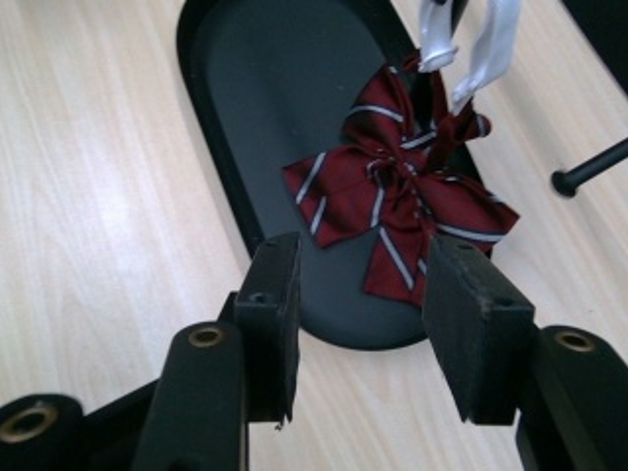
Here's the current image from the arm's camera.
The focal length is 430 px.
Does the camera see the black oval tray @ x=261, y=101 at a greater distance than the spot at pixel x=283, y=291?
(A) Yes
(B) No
A

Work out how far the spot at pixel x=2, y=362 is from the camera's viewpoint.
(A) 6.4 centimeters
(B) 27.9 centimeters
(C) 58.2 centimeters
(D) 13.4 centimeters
B

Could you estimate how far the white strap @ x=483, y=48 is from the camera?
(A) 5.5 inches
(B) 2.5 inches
A

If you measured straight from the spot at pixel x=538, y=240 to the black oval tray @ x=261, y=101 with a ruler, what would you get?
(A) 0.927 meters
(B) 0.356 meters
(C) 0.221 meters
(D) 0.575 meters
C

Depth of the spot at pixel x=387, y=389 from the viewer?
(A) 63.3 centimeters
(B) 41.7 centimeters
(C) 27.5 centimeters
C

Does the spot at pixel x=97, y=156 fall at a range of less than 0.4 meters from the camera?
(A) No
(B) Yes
B

